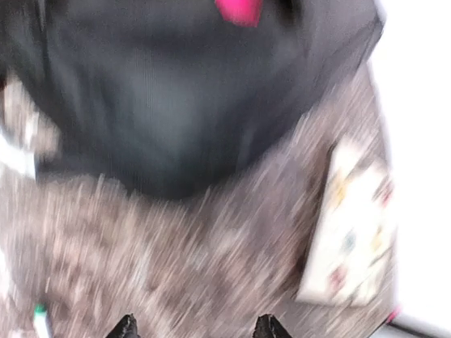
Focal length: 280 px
For alignment with the bag at (227, 96), is a left correction of the hand required? Write 1 for yes and 0 for no. Answer: 0
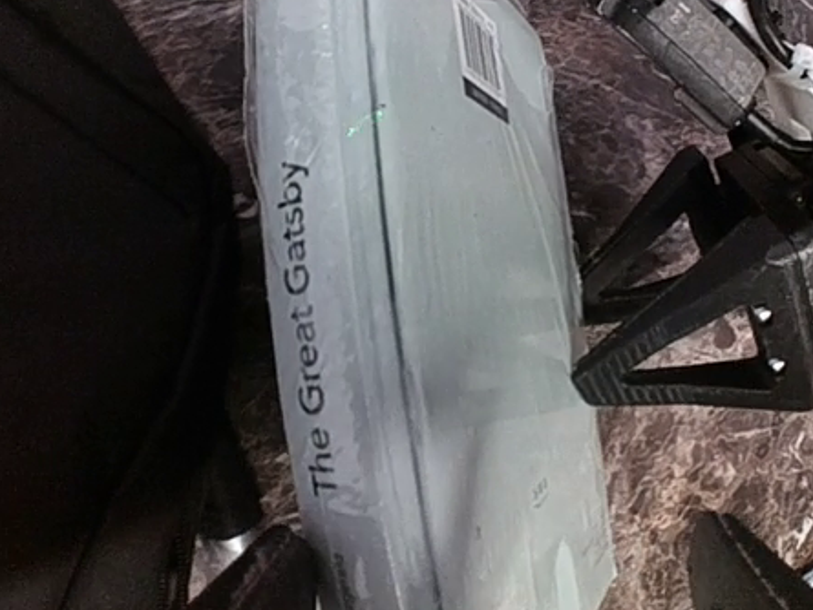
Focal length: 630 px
For alignment with the bag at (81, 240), is a left correction of the hand required? Write 1 for yes and 0 for no. Answer: 1
